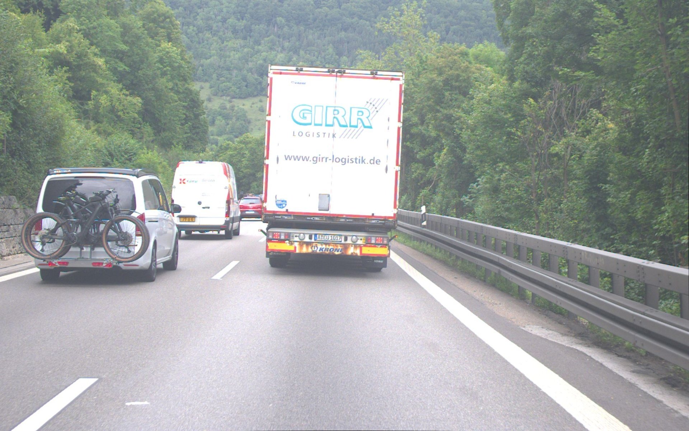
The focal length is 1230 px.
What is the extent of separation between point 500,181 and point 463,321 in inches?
1798

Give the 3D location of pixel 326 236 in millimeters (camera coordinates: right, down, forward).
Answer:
(-284, 471, 22712)

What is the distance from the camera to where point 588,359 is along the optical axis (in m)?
12.1

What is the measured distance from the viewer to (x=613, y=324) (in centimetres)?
1253

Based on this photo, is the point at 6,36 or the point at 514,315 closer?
the point at 514,315

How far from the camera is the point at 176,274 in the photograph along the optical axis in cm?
2261

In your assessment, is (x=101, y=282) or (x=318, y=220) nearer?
(x=101, y=282)

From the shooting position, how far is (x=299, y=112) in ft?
73.2

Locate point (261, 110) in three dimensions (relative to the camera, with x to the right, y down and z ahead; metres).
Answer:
(-1.46, -1.82, 22.27)

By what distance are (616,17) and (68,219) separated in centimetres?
1547

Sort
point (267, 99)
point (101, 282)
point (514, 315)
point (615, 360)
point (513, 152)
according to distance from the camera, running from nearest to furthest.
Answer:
point (615, 360)
point (514, 315)
point (101, 282)
point (267, 99)
point (513, 152)

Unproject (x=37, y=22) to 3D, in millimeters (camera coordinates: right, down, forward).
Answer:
(-7698, -4736, 31110)

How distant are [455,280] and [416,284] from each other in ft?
6.48

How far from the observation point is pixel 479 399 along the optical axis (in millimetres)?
9271

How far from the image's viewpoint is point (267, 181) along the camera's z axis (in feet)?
73.4

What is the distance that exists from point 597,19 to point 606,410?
24.0m

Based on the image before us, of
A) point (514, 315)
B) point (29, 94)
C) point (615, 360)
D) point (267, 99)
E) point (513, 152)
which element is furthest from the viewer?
point (513, 152)

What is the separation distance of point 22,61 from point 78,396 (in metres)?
21.6

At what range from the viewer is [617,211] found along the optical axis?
111 feet

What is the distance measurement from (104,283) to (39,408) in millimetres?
11730

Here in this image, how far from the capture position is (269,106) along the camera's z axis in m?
22.3

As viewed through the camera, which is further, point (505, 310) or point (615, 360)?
point (505, 310)

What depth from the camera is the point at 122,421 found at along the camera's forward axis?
26.4ft
